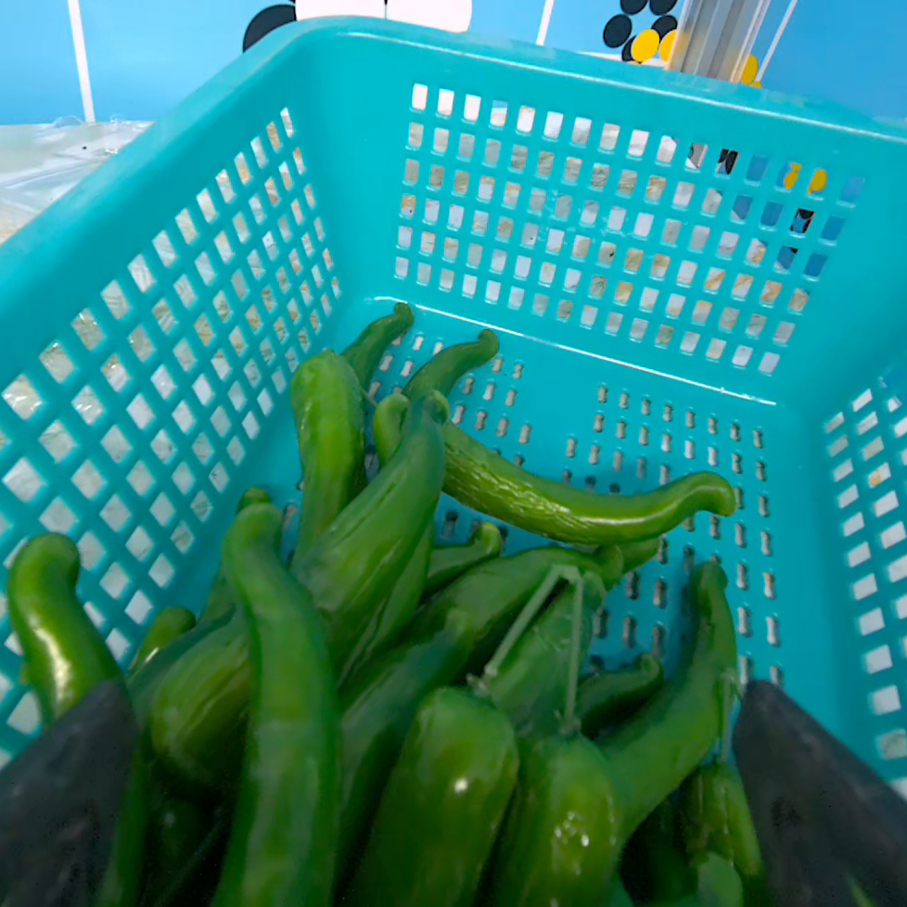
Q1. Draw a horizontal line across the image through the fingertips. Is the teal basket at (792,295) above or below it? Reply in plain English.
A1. The teal basket at (792,295) appears above the fingertips in the image.

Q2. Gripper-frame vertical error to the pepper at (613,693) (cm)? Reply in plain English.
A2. Move the gripper 5.6 centimeters down.

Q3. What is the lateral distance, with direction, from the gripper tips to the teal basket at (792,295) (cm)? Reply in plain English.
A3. Around 14.6 centimeters right.

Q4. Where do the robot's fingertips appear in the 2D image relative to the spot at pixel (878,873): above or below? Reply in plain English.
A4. The robot's fingertips appear above the spot at pixel (878,873) in the 2D image.

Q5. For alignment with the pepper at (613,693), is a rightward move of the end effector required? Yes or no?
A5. yes

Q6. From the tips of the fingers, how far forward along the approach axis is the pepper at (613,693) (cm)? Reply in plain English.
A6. About 4.8 centimeters.

